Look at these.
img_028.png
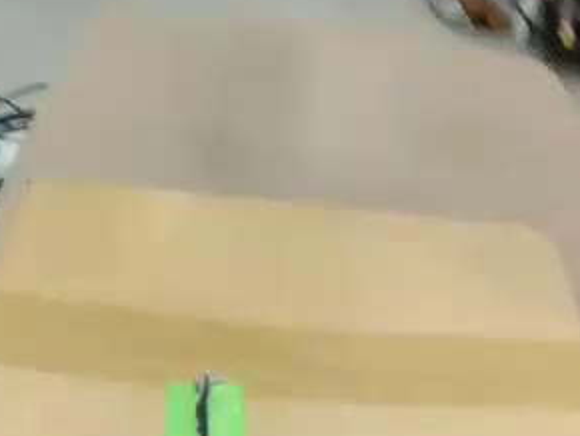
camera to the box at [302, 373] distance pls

It's roughly 0.356 m from the lens.

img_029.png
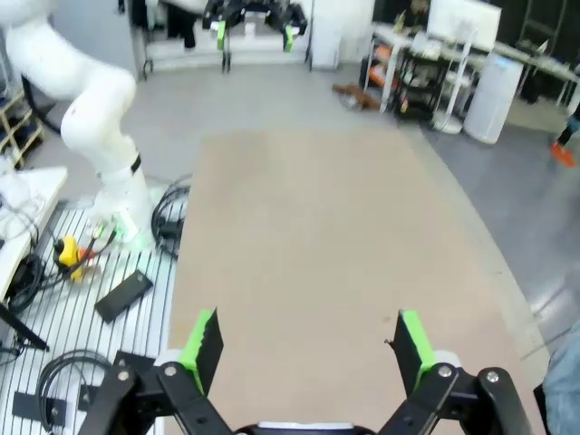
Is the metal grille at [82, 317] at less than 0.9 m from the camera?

Yes

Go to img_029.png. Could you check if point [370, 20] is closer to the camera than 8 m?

Yes

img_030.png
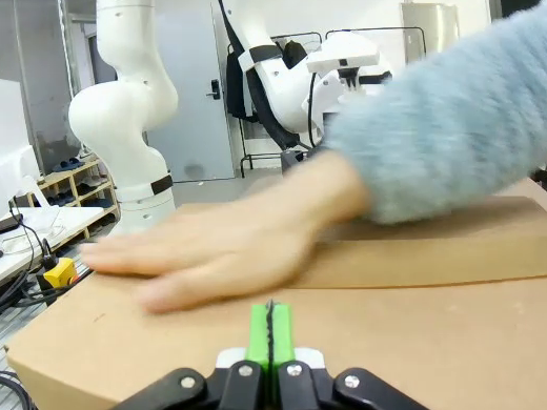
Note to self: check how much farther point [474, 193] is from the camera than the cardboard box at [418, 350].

About 0.090 m further away.

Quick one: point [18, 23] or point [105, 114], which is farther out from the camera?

It would be point [18, 23].

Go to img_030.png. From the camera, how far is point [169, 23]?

Roughly 3.565 m.

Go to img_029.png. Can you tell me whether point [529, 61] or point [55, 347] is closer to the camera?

I'd say point [55, 347].

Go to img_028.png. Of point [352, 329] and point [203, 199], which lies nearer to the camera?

It's point [352, 329].

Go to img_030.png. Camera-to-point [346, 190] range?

I'd estimate 0.226 m.

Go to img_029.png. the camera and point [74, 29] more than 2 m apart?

Yes

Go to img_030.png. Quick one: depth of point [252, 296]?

Somewhere near 0.201 m.

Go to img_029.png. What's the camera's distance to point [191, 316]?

About 0.498 m from the camera.

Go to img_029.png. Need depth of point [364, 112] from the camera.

I'd estimate 2.947 m.

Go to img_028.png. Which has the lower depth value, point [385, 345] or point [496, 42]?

Point [385, 345], it seems.

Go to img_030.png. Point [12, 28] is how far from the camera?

Maybe 2.340 m.

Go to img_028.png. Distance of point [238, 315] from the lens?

0.376 m or so.

